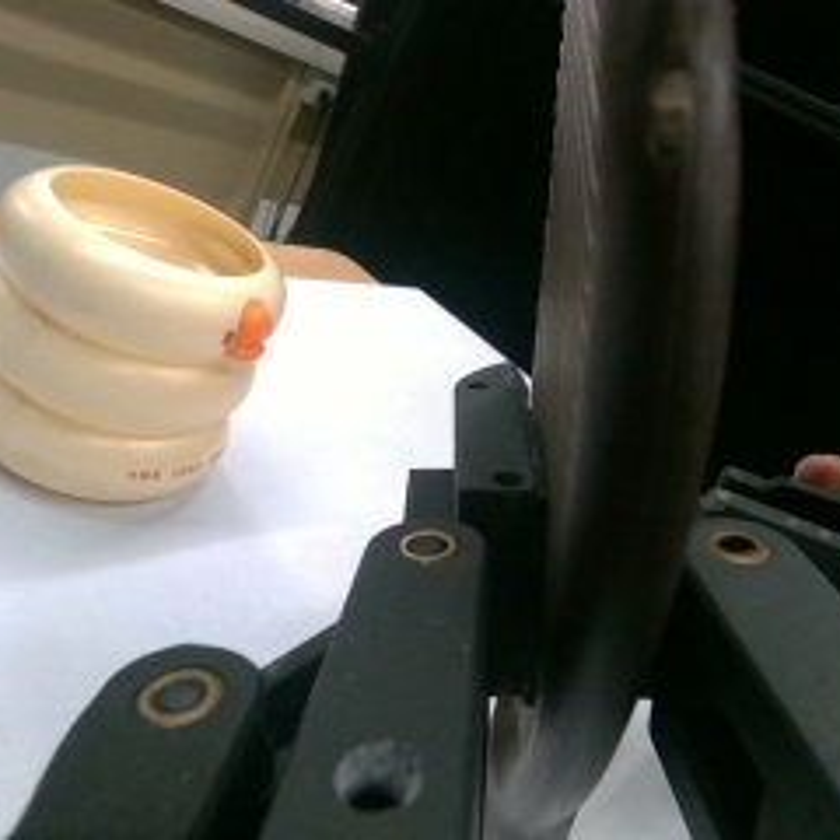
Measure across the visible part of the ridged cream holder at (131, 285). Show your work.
Actual span ≈ 12.6 cm
Opposite edges: (54, 486), (166, 188)
Span in the image = √((166 - 54)² + (486 - 188)²) = 318 px
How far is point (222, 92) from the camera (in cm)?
169.4
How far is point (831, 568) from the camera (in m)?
0.239
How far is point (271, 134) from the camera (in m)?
1.843
